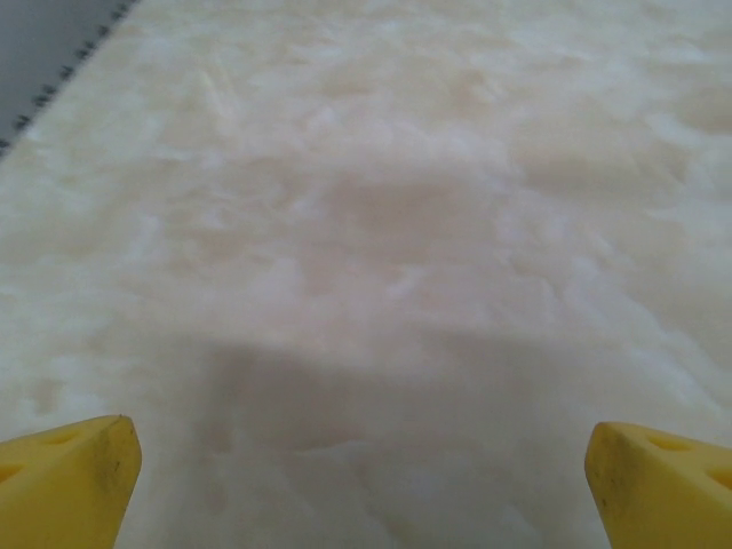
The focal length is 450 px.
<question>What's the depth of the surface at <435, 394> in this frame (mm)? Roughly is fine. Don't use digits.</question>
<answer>One hundred forty-six millimetres.</answer>
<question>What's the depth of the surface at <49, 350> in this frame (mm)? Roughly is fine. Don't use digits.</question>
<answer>One hundred seventy-five millimetres.</answer>
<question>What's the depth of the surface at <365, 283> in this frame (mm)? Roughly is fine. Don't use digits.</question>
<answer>One hundred seventy-two millimetres.</answer>
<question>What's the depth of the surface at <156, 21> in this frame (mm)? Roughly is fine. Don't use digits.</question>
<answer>Three hundred fifteen millimetres.</answer>
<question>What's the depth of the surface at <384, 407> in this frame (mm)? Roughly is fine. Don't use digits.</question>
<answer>One hundred forty-six millimetres.</answer>
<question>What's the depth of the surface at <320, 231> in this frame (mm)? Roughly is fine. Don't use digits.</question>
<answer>One hundred eighty-nine millimetres.</answer>
